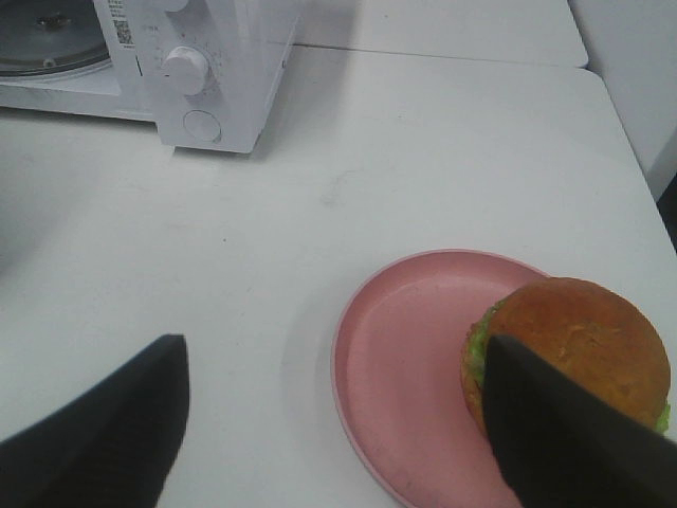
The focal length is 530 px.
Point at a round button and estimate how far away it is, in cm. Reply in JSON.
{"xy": [201, 124], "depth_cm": 50.5}
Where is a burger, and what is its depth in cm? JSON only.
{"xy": [586, 330], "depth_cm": 29.6}
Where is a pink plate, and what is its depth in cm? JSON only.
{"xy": [409, 428], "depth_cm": 35.3}
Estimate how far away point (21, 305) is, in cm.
41.9
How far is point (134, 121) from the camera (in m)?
0.577
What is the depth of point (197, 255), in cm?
45.8
